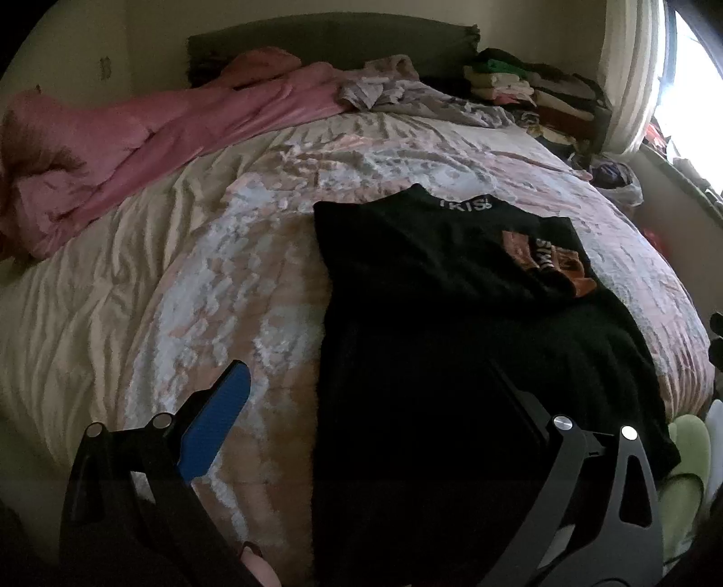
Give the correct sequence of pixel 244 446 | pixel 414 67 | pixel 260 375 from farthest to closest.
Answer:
pixel 414 67, pixel 260 375, pixel 244 446

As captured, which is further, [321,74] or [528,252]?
[321,74]

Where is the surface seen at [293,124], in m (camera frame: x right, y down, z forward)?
(-0.208, -0.511, 0.743)

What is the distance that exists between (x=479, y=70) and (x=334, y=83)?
1.250m

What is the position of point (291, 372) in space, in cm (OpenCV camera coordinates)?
(-5.5, 6.6, 20.9)

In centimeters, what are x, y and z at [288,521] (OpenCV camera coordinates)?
(-5.2, 16.6, 14.1)

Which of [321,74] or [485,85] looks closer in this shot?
[321,74]

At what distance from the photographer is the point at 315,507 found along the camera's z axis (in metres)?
0.143

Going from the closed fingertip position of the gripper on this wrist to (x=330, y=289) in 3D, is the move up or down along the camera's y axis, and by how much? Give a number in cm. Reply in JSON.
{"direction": "up", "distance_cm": 3.4}

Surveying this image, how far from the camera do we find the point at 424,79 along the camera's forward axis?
147.3 cm

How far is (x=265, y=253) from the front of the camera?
1.011 feet

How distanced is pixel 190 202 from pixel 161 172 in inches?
11.22

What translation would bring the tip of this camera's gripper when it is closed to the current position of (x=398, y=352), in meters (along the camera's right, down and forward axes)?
(0.030, 0.016, 0.085)

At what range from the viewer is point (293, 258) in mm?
301

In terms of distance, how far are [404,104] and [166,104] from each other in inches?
32.65

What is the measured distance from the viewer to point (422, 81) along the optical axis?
146.4 centimetres

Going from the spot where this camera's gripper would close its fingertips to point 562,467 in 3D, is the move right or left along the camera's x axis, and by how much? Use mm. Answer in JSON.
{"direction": "right", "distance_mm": 52}

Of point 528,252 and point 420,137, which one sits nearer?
point 528,252

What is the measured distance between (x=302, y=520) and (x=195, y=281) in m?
0.264

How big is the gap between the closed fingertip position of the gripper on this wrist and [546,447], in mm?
92

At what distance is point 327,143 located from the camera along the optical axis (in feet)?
1.775

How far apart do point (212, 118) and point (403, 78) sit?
1232 mm

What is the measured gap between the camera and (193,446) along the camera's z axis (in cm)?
6.1

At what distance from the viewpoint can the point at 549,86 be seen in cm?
113.3

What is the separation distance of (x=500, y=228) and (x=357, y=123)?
24.71 inches

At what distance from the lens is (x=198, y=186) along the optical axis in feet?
1.542

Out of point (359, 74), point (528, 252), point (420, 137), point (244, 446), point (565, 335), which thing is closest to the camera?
point (244, 446)
